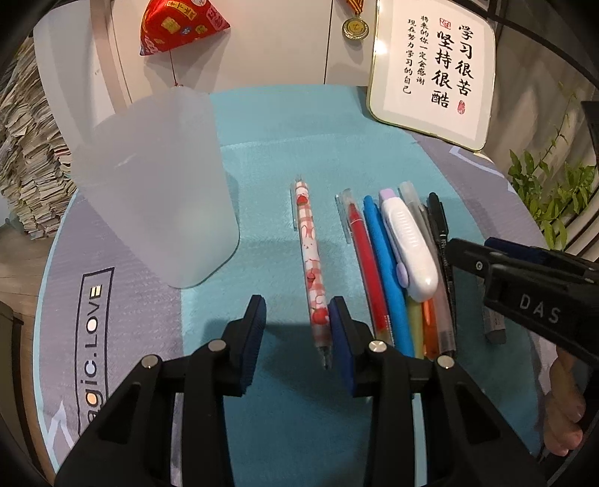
(1) Camera-to-spot at pixel (277, 185) range (millimeters)? Answer in JSON.
Solution: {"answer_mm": 178}
(2) Camera-to-spot at pixel (408, 260) range (millimeters)? Answer in JSON.
Solution: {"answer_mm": 113}
(3) Camera-to-spot at pixel (334, 170) range (millimeters)? Answer in JSON.
Solution: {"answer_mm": 191}
(4) Camera-to-spot at pixel (411, 171) range (millimeters)? Answer in JSON.
Solution: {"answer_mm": 200}
(5) Camera-to-spot at pixel (152, 286) range (millimeters)? Answer in JSON.
Solution: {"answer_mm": 126}
(6) Camera-to-spot at pixel (454, 341) range (millimeters)? Answer in JSON.
Solution: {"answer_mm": 107}
(7) camera to the spot at pixel (372, 357) distance pls
Report lengths in millimeters. Answer in JSON.
Solution: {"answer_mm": 69}
(8) how far away is the spot at pixel (372, 357) from the spot at pixel (408, 260)
Report lengths in millimeters. Answer in JSON.
Solution: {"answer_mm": 62}
